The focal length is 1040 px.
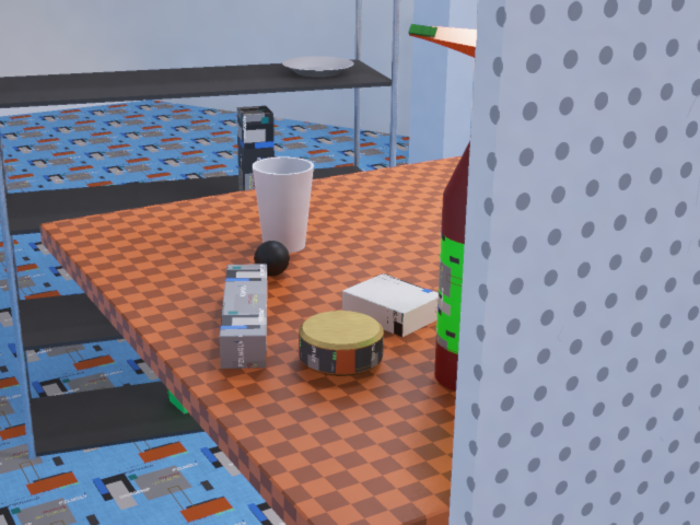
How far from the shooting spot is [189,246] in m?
1.337

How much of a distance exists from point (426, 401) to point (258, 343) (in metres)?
0.175

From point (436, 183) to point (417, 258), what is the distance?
0.319m

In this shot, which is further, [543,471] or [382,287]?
[382,287]

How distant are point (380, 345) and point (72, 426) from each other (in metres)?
1.662

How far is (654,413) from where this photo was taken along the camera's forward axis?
2.066ft

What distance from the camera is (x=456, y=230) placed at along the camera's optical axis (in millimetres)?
935

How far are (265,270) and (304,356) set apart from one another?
0.175 meters

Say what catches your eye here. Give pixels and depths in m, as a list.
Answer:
- cup (283, 199): 1.283 m
- ball (272, 257): 1.223 m
- box (393, 303): 1.109 m

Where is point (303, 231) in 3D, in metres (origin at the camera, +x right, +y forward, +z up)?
(-0.059, 1.320, 0.040)

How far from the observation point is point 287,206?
1.288 m

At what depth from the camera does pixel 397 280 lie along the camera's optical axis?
1.168 metres

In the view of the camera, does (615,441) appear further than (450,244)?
No

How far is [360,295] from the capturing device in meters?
1.127

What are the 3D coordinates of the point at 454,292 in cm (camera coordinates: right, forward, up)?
(9.6, 95.6, -2.8)

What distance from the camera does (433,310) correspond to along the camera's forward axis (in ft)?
3.696

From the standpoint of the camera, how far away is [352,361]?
1007mm

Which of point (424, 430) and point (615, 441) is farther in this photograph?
point (424, 430)
